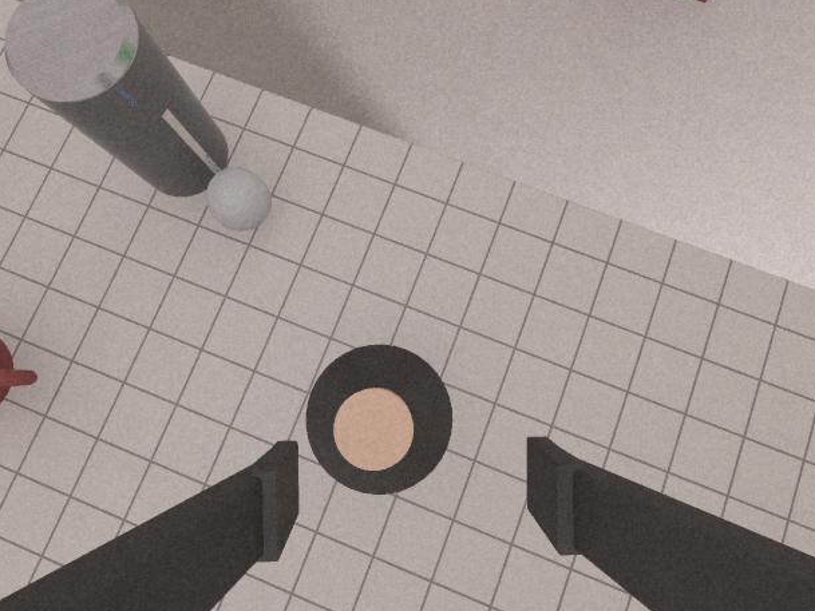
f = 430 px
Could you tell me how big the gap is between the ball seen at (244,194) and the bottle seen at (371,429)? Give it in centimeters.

Approximately 11.8 centimetres

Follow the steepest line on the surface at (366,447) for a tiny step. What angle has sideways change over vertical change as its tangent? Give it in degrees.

Approximately 90 deg

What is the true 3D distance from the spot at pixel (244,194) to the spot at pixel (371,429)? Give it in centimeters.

Approximately 19.4 centimetres

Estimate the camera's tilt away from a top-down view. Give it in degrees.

Approximately 9 deg

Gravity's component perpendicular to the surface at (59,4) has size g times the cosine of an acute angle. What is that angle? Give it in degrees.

Approximately 0 deg

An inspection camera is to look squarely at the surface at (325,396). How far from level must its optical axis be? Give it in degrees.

Approximately 38 deg

